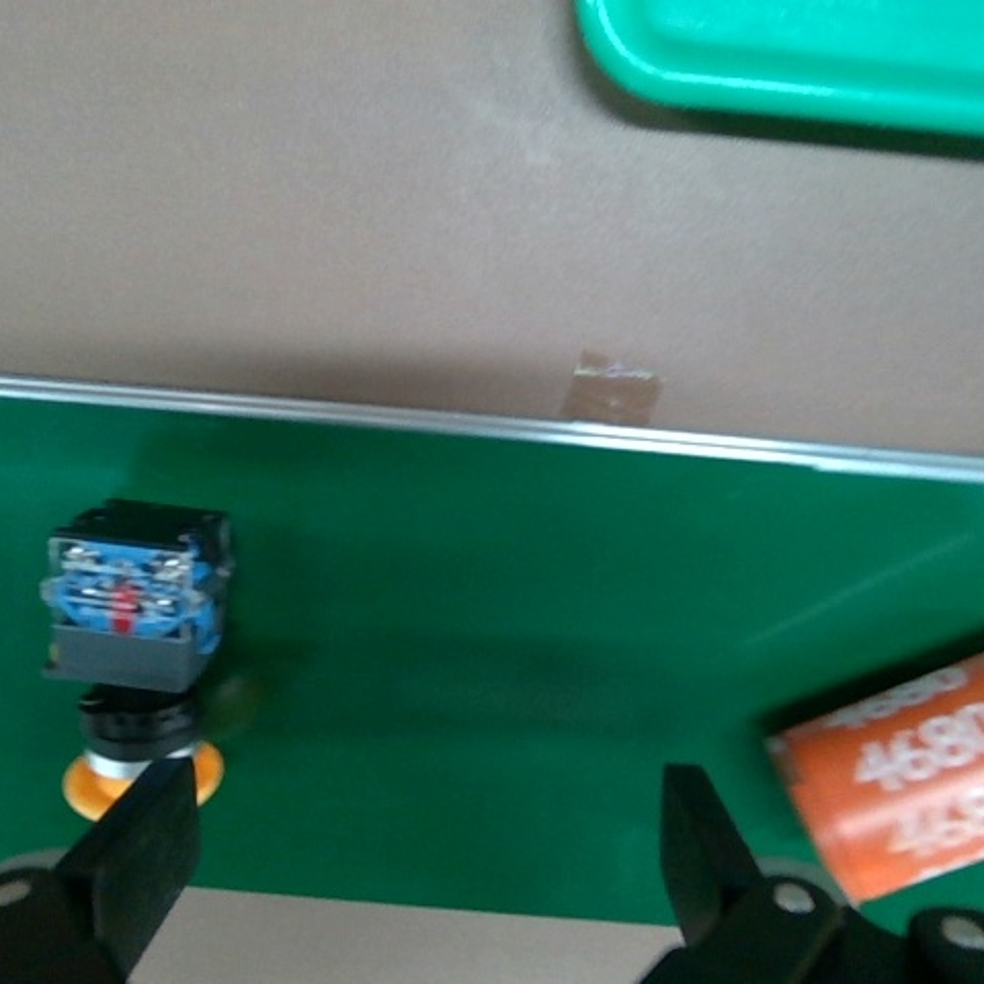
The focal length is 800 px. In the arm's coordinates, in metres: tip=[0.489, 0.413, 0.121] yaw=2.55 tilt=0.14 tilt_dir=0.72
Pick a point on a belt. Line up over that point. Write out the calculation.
Belt: pixel (443, 657)
Going straight down, the gripper lands at: (454, 663)
Gap right in the picture ≈ -0.003 m
Gap up in the picture ≈ 0.001 m
Picture right, in the arm's axes = (cos(yaw), sin(yaw)) = (cos(2.55), sin(2.55)) = (-0.830, 0.558)
Picture up, in the arm's axes = (-sin(yaw), cos(yaw)) = (-0.558, -0.830)
Move = gap right · picture right + gap up · picture up = -0.003 · (-0.830, 0.558) + 0.001 · (-0.558, -0.830) = (0.002, -0.003) m
Goal = tip + move = (0.489, 0.413) + (0.002, -0.003) = (0.491, 0.410) m
Distance to move = √(0.002² + (-0.003)²) = 0.004 m
Lined up to begin with (within 0.02 m)? 0.004 < 0.02, so yes
